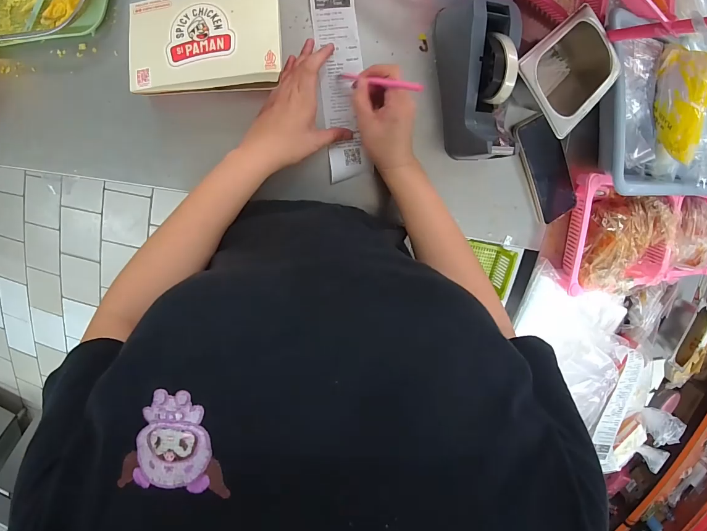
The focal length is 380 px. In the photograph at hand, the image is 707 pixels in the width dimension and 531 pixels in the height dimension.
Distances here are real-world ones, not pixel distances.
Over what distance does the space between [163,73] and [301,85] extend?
0.501 ft

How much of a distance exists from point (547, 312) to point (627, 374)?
246mm

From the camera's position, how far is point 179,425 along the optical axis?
0.15 metres

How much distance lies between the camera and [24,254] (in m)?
1.07

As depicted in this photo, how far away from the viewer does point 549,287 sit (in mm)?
549

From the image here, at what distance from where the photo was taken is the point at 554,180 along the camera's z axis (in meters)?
0.53

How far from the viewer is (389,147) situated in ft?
1.32

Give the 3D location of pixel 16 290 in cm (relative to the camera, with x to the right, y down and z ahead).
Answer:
(-137.9, 14.5, 110.7)

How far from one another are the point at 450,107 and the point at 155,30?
0.36 meters

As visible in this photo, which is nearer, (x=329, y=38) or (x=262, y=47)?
(x=262, y=47)

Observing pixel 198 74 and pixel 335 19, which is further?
pixel 335 19

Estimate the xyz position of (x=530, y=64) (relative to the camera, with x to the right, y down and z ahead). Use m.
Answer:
(0.210, -0.225, 0.359)

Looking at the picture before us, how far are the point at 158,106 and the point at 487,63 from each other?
402mm

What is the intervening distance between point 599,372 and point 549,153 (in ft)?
1.29

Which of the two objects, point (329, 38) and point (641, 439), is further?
point (641, 439)

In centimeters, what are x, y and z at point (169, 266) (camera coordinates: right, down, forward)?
(-16.0, 0.3, 30.5)

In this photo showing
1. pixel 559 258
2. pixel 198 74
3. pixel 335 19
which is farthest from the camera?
pixel 559 258

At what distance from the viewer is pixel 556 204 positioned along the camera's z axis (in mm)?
540

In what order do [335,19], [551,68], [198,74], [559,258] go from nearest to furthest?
[198,74] → [335,19] → [551,68] → [559,258]

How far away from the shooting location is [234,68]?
337 mm

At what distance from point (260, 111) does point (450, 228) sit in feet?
0.85

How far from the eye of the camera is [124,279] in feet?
0.99

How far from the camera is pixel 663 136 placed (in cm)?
42.8
